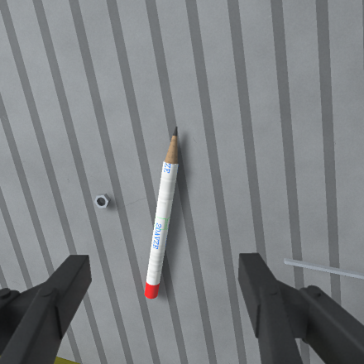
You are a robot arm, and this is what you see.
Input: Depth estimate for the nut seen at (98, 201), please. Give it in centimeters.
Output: 22 cm
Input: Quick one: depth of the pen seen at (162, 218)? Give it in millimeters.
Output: 203 mm
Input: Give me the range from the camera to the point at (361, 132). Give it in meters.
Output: 0.18 m
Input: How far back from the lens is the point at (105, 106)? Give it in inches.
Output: 8 in
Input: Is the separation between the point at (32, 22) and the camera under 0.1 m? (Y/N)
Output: N
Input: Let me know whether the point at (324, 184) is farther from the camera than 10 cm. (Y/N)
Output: Y
